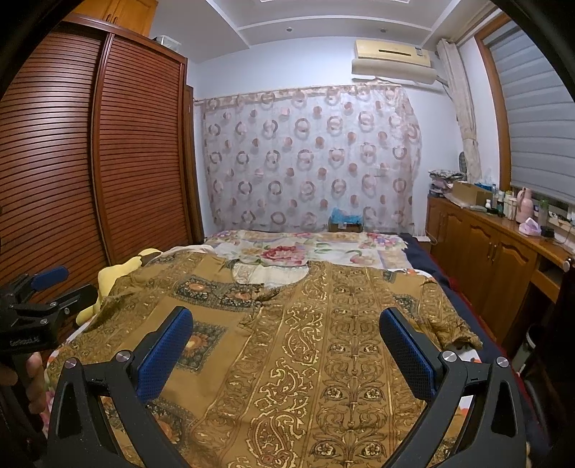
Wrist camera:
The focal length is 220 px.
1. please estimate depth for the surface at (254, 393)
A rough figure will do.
Close to 0.17 metres.
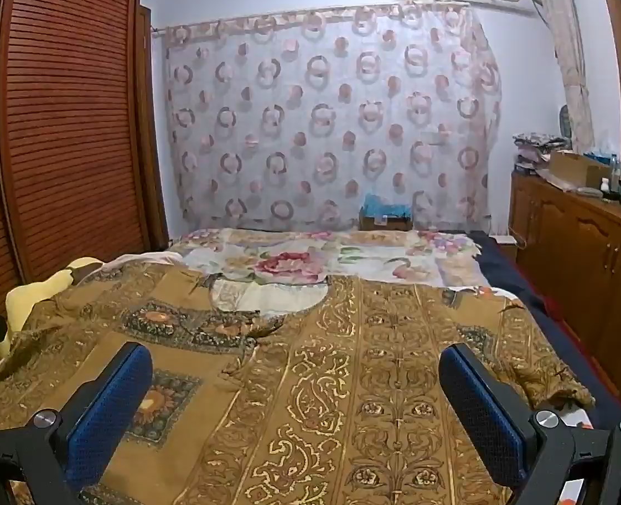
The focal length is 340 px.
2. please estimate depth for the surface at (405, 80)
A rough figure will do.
Close to 1.83 metres.
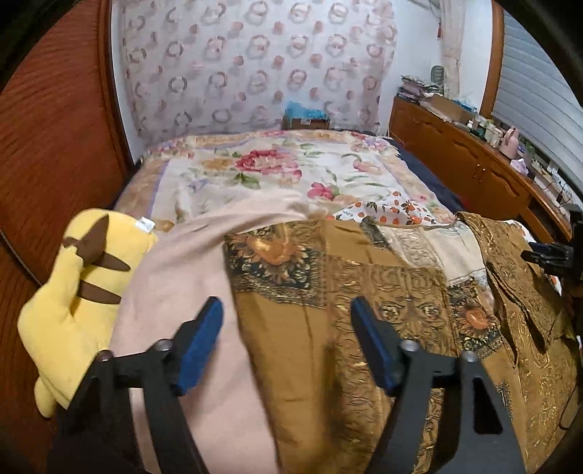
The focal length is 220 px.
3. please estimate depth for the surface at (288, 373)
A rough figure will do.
Close to 0.11 metres.
